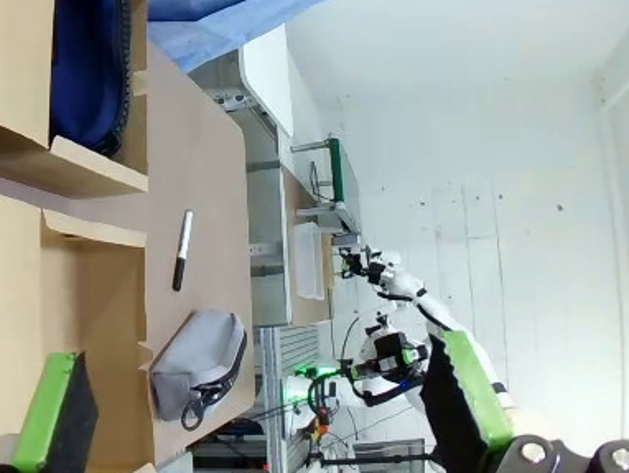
Question: Could you estimate how far the surface at (295, 246) is from the camera? Tell me briefly.
Answer: Looks like 2.20 metres.

Question: Work out how far the surface at (270, 218) is from the camera's viewpoint. Tell me briefly.
Answer: Depth: 2.14 metres.

Question: If I'm looking through this camera, how far away is the surface at (613, 452)? Tell me briefly.
Answer: Estimated at 0.10 metres.

Question: Report the depth value at the surface at (568, 96). Answer in a sentence.
Answer: That's 3.88 metres.

